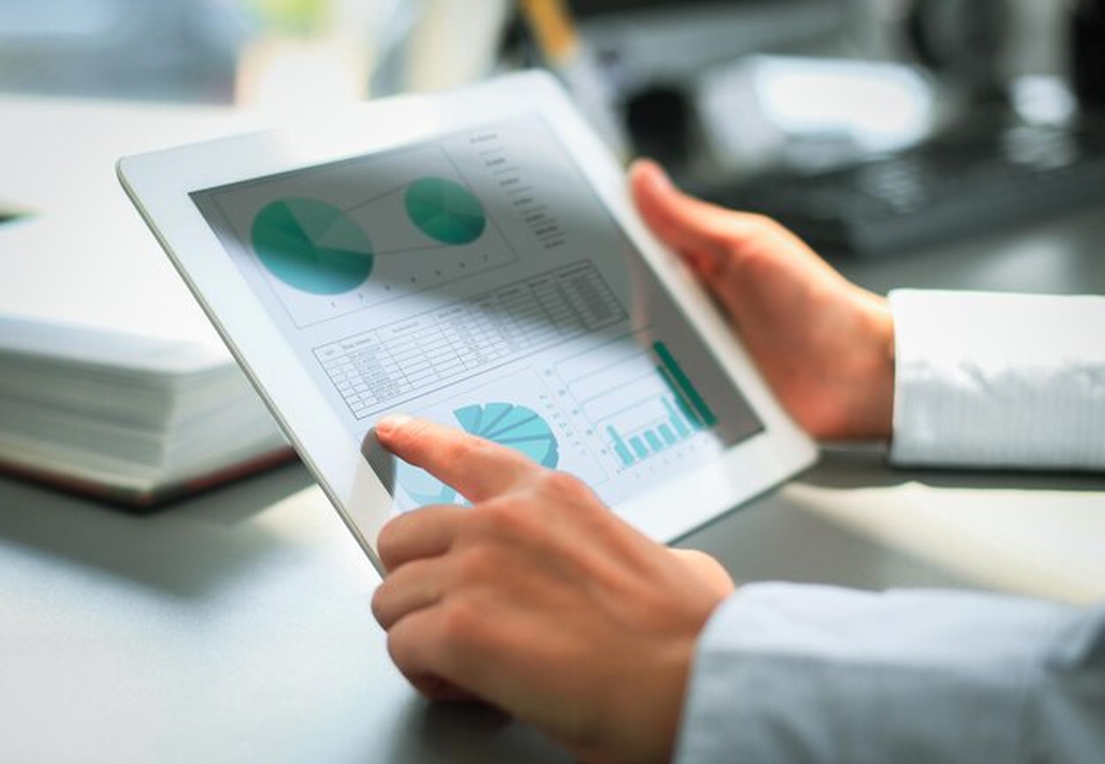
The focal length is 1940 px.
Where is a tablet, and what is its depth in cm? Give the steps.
Location: (468, 306)
Opposite edges: (129, 157), (812, 454)
Span in pixels = sqrt((812 - 129)**2 + (454 - 157)**2) = 745 px
Physical span ~ 29.0 cm
Depth = focal length * physical span / span in pixels = 1940 * 29.0 / 745 = 75.5 cm
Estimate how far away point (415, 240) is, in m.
0.757
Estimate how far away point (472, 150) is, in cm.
79.9
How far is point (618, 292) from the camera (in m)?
0.809
